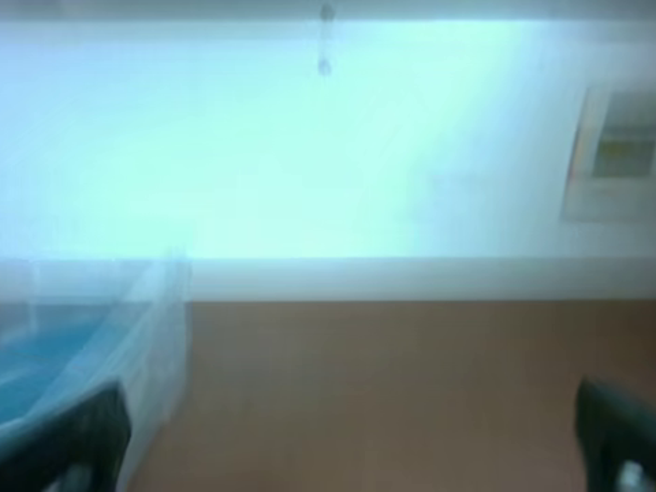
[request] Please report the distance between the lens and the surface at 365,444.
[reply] 39.6 cm
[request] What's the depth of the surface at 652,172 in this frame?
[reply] 56.4 cm
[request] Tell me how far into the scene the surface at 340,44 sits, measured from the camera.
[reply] 49.8 cm
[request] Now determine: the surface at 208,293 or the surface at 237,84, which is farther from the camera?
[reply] the surface at 208,293
